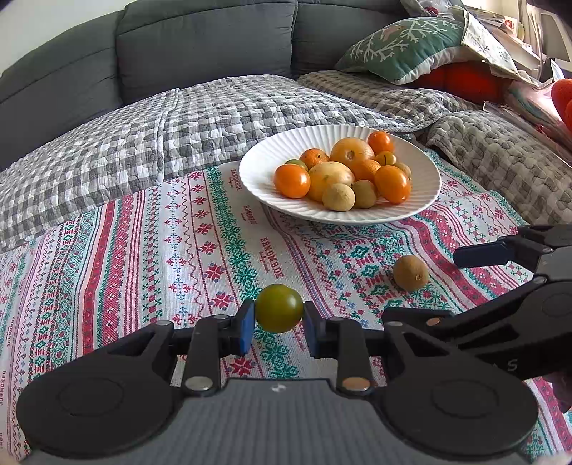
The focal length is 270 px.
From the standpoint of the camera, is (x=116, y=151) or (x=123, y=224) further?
(x=116, y=151)

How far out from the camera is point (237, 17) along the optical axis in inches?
23.01

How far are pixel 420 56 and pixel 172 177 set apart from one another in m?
0.520

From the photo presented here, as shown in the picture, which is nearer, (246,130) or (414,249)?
(414,249)

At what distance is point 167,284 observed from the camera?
20.5 centimetres

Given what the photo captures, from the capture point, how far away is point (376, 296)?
19.1 centimetres

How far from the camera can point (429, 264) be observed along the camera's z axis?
0.205 m

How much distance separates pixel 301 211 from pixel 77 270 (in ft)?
0.798

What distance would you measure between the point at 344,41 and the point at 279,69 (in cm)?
25.1

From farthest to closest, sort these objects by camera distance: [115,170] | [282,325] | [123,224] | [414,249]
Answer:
[115,170] > [123,224] > [414,249] > [282,325]

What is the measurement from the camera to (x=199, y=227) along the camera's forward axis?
0.260 meters

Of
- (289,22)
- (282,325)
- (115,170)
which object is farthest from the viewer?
(289,22)

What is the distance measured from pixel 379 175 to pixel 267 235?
11.4cm

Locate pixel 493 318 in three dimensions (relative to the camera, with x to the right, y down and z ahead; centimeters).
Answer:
(9.7, 3.3, 8.7)

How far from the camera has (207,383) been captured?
6.0 cm

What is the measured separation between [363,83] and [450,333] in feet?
2.067

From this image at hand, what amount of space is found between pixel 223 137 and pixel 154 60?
0.575m

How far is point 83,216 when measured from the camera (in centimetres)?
29.9

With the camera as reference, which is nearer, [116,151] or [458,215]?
[458,215]

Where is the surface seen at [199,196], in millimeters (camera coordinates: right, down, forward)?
(-94, -58, 304)

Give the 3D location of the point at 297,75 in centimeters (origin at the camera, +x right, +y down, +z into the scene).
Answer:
(6.3, -55.3, 74.4)

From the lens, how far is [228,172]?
0.328 metres

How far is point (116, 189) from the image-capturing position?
1.013 ft
